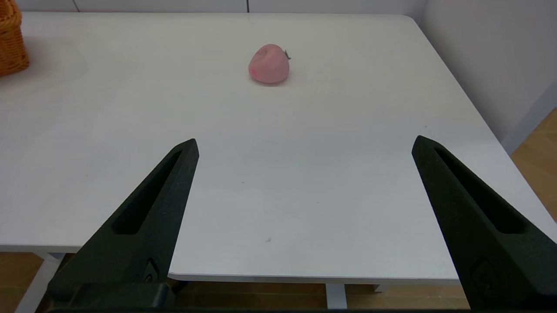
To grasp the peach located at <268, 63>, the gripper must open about 5.8 centimetres.
